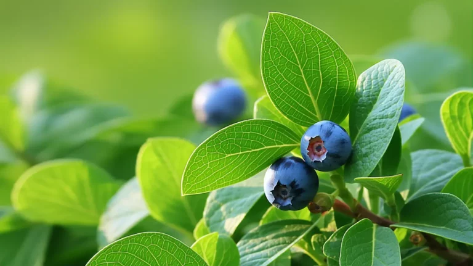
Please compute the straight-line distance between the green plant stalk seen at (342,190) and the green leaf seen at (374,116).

0.024 meters

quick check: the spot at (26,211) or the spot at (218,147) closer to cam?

the spot at (218,147)

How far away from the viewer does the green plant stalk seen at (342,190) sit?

0.239 meters

